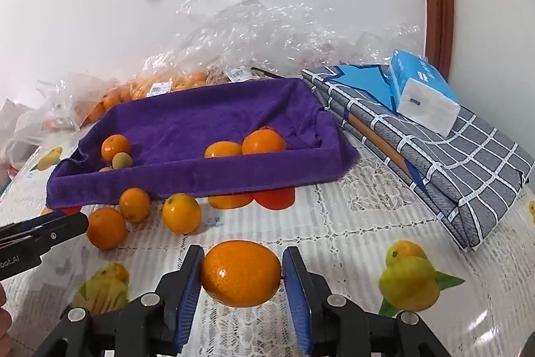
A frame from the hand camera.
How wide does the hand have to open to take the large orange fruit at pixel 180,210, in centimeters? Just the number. 3.4
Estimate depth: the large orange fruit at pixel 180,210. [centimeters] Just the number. 19.5
